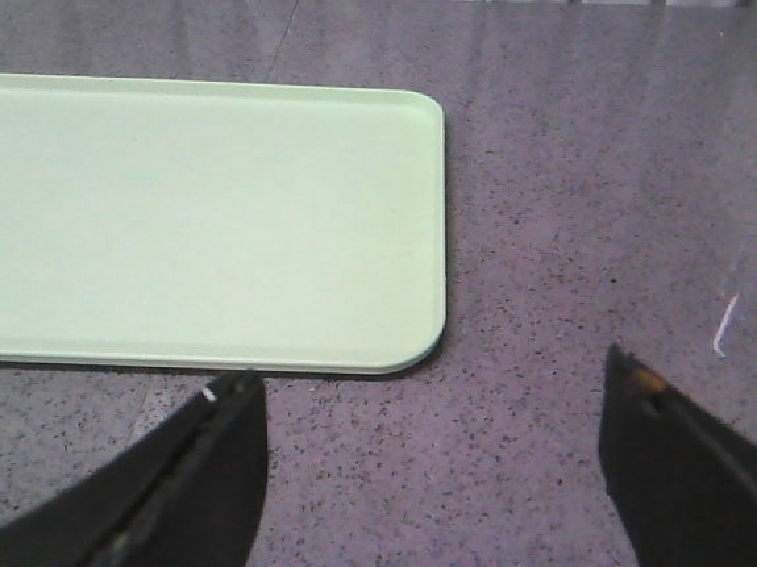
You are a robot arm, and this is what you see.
Input: Give the straight-line distance between the tray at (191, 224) and the tool tip.
[A] 15.5 cm
[B] 4.1 cm
[C] 30.2 cm
[D] 8.0 cm
Output: C
